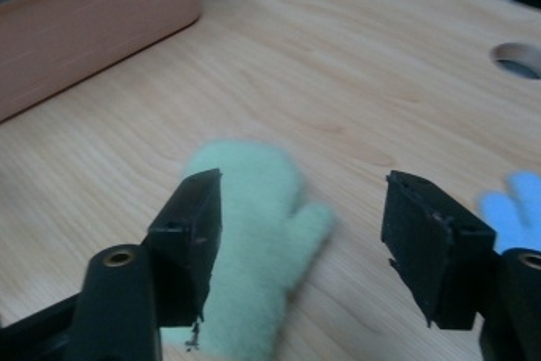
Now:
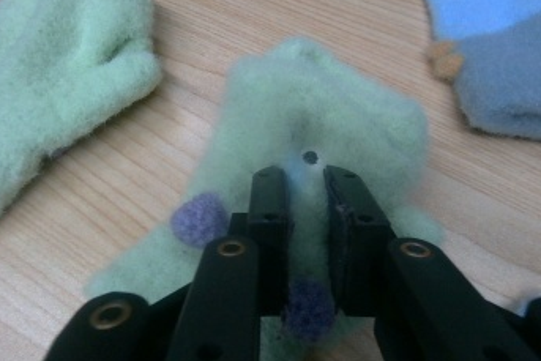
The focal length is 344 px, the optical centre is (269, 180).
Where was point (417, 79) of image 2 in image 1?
hidden
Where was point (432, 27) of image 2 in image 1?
hidden
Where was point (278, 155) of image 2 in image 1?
out of view
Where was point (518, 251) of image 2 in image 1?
out of view
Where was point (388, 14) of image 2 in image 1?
hidden
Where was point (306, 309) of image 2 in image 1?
out of view
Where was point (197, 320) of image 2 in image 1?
on the gripper
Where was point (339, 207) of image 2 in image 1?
on the gripper
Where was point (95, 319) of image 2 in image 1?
on the gripper
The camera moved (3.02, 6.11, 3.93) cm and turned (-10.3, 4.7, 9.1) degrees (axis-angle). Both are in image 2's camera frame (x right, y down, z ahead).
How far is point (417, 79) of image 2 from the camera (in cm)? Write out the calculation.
Same point in image 1: hidden, so can't triangulate
Estimated depth: about 14.1 cm
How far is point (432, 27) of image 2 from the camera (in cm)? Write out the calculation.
Same point in image 1: hidden, so can't triangulate
Estimated depth: about 15.3 cm
